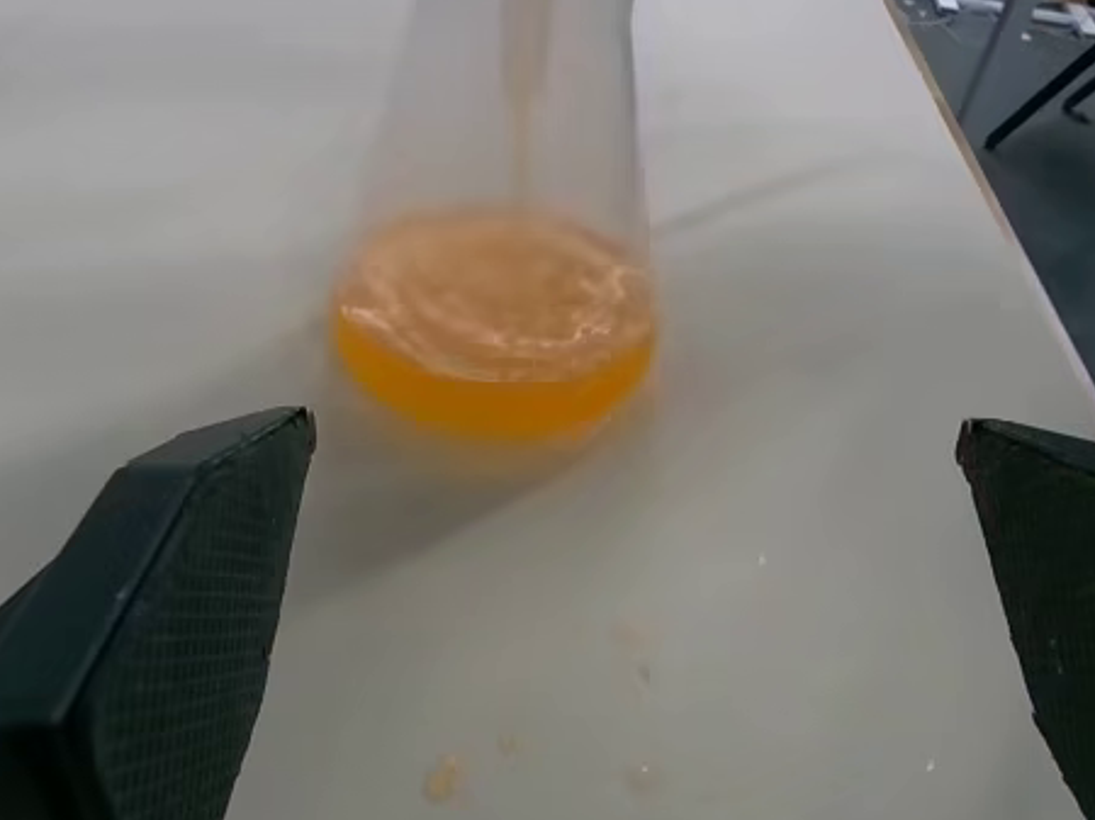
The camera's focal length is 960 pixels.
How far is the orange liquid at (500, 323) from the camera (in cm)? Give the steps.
Actual size ≈ 8.4 cm
Endpoints: (334, 323), (653, 323)
Size in pixels = 653 − 334 = 319 px
Depth = focal length × actual size ÷ size in pixels = 960 × 8.4 ÷ 319 = 25.3 cm
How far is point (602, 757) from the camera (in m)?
0.17
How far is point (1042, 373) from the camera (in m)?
0.28
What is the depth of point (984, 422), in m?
0.10
